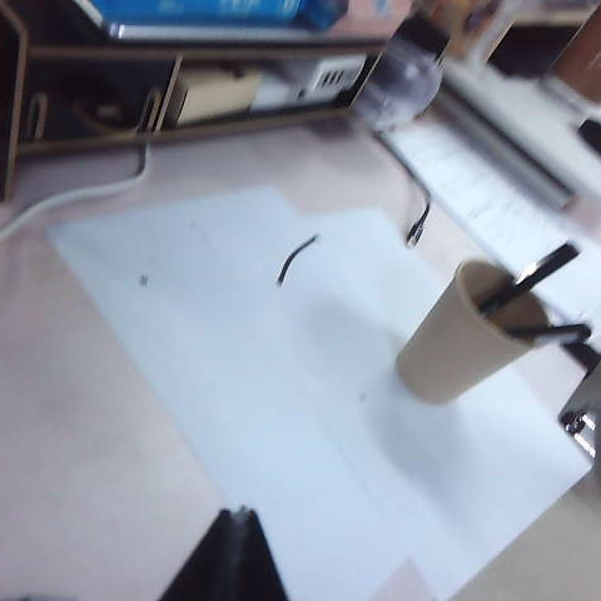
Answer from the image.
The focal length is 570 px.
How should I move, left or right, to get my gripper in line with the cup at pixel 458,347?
Right.
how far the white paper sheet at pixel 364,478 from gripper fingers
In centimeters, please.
27.6 centimeters.
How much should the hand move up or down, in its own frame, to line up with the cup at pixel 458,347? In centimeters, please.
Down: 12.8 centimeters.
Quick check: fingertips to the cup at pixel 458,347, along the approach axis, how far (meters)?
0.249 meters.
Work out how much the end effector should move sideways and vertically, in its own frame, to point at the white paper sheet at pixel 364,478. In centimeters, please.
Right: 5.0 centimeters and down: 19.0 centimeters.
